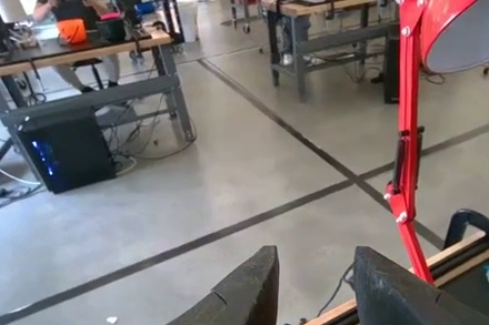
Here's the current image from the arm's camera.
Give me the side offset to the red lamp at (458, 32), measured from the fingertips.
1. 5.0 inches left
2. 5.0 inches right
2
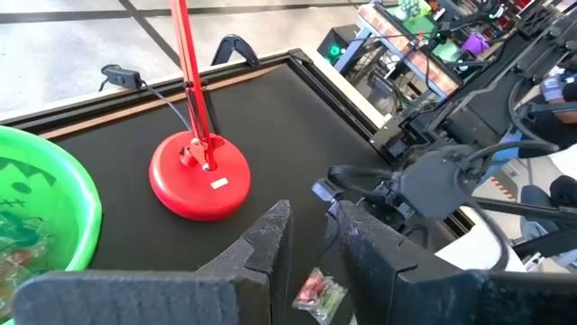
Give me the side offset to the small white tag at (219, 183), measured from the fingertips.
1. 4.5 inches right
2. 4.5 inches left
2
